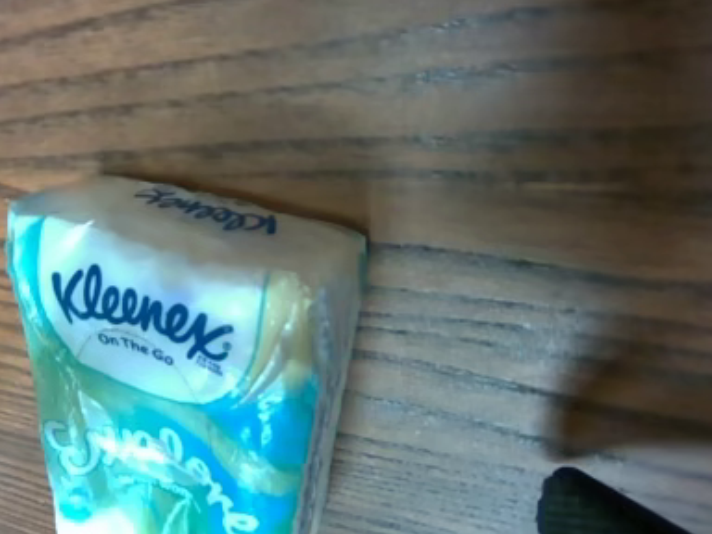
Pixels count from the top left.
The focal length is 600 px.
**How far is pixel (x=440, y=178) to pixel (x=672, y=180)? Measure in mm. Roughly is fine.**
30 mm.

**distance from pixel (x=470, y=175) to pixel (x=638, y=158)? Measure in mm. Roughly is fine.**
21 mm.

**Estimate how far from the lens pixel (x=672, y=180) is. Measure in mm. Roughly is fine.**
84 mm.

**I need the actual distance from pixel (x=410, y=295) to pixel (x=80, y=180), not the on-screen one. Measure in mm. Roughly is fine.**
62 mm.

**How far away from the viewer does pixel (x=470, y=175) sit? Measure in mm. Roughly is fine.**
91 mm.

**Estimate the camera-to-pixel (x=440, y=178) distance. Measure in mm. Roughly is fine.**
92 mm.

